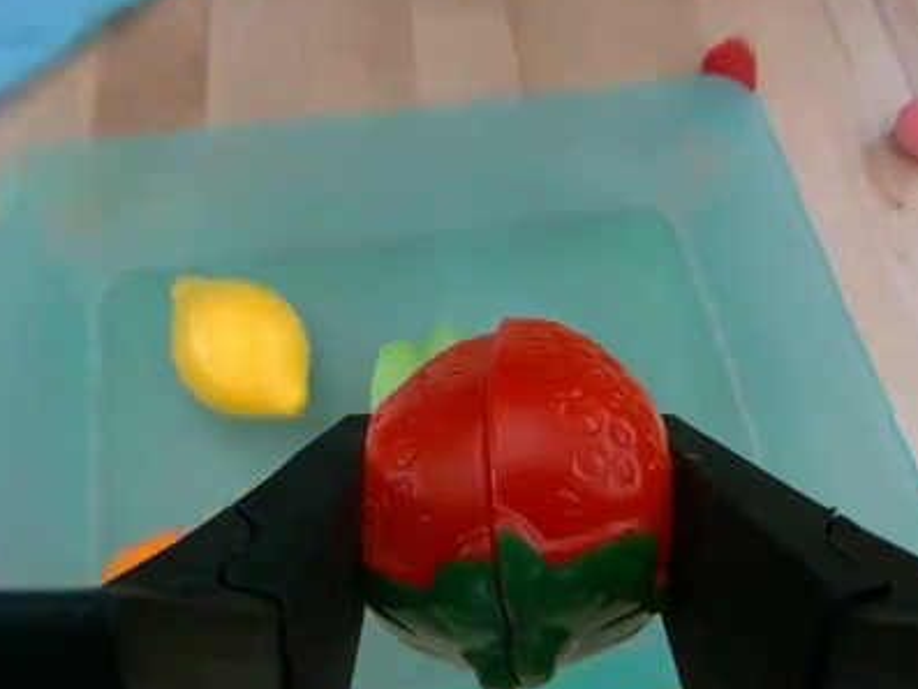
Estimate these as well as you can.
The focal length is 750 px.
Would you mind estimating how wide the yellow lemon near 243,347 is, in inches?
About 1.8 in, judging by the image.

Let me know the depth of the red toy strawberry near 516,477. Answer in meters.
Estimated at 0.083 m.

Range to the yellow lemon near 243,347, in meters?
Looks like 0.240 m.

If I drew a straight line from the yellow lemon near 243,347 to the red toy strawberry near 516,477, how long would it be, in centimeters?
approx 17.3 cm

